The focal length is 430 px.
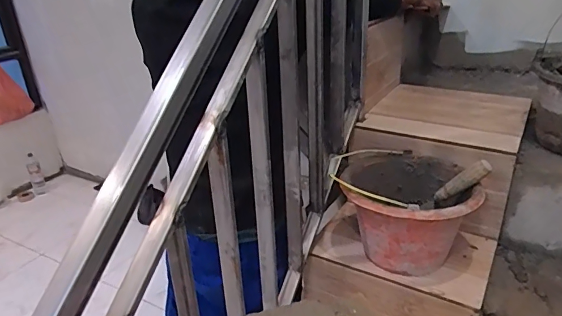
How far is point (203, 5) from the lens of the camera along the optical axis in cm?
61.0

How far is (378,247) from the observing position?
0.933m

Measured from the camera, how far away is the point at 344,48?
105.3cm

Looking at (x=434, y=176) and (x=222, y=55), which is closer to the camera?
(x=222, y=55)

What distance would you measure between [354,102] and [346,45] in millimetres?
158

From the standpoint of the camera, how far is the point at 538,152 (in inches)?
40.67

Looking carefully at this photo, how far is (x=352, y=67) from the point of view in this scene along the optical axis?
1.104m

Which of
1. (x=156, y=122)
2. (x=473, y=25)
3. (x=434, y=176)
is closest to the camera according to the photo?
(x=156, y=122)

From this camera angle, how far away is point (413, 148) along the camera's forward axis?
106.8 centimetres

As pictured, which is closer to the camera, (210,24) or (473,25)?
(210,24)

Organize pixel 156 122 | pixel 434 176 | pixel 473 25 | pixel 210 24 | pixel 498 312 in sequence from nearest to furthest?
pixel 156 122
pixel 210 24
pixel 498 312
pixel 434 176
pixel 473 25

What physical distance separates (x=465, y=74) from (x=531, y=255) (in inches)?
35.88

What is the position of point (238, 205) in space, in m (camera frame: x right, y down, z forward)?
(-0.099, 0.111, 1.009)

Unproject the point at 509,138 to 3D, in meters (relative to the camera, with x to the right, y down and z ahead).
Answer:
(0.543, -0.047, 1.025)

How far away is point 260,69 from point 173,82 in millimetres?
194

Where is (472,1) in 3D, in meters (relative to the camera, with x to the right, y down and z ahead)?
(0.726, -0.593, 1.633)

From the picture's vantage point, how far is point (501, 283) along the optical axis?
945mm

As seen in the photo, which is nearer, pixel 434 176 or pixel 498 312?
pixel 498 312

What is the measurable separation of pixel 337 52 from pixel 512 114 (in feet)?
1.707

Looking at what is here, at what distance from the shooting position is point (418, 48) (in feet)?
5.681

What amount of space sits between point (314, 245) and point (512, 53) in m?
1.170

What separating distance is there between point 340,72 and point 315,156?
230 mm

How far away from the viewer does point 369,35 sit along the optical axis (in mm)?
1128
